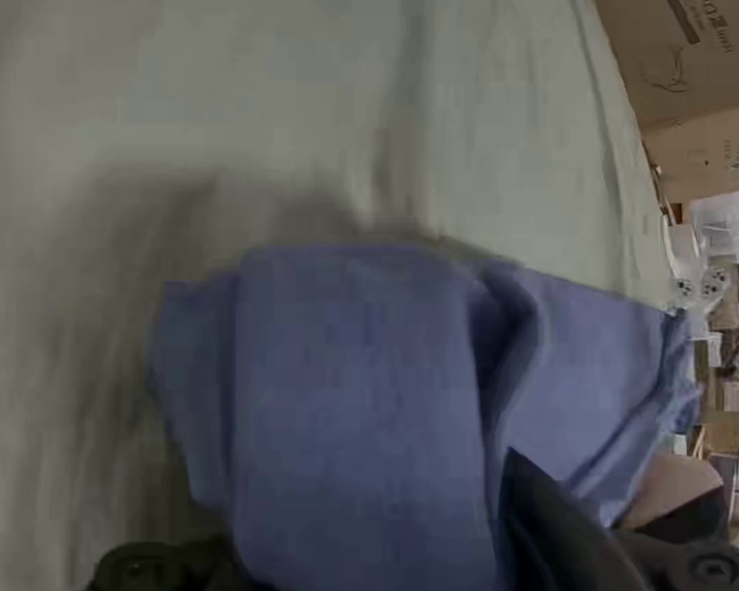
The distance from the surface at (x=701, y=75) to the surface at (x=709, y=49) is 0.081 meters.
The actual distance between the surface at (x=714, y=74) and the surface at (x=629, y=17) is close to 0.311 meters.
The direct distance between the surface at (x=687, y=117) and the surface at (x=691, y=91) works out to 0.070 meters.
